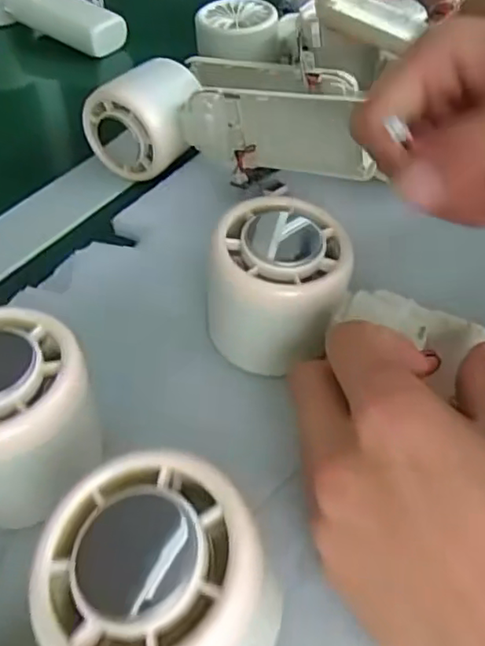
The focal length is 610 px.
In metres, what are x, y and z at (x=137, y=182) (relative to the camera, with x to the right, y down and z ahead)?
(-0.062, -0.082, 0.357)

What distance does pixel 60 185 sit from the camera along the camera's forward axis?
0.364 meters

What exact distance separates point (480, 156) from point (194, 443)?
144 millimetres

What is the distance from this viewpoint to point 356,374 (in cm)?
18.0

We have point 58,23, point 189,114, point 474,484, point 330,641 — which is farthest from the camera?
point 58,23

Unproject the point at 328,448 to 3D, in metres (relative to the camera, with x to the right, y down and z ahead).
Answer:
(0.025, 0.037, 0.184)

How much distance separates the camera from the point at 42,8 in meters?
0.487

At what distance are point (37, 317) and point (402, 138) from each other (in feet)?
0.450

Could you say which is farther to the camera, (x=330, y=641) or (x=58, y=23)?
(x=58, y=23)

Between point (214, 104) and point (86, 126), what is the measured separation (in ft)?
0.261

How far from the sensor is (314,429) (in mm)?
194

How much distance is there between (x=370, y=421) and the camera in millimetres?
170

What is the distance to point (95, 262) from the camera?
302 mm

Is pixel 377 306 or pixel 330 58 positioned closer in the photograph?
pixel 377 306

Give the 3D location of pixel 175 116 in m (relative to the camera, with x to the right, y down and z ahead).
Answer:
(-0.037, -0.115, 0.337)

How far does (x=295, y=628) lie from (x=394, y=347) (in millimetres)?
95

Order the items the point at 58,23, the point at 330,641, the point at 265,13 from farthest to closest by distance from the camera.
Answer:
the point at 58,23 → the point at 265,13 → the point at 330,641

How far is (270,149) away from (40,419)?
0.677 feet

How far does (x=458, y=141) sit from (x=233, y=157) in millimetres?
173

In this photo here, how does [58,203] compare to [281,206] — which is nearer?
[281,206]

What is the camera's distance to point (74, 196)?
1.181ft

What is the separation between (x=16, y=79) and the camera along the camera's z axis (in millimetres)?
556

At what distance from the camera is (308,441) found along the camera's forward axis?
0.639 feet
